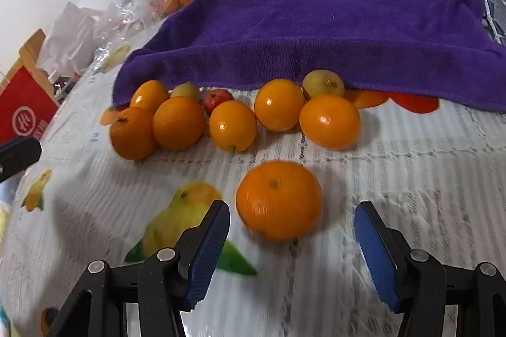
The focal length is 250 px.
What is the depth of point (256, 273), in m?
0.11
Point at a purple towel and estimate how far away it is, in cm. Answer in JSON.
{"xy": [400, 31], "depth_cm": 20.8}
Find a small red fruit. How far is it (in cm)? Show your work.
Location: (215, 97)
Opposite edges: (203, 106), (228, 90)
Span in pixels = √((228 − 203)² + (106 − 90)²) = 30 px
Physical span ≈ 2.2 cm
Distance from the camera = focal length × physical span ÷ span in pixels = 250 × 2.2 ÷ 30 = 18.3 cm
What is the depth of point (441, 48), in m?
0.14
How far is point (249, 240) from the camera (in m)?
0.12
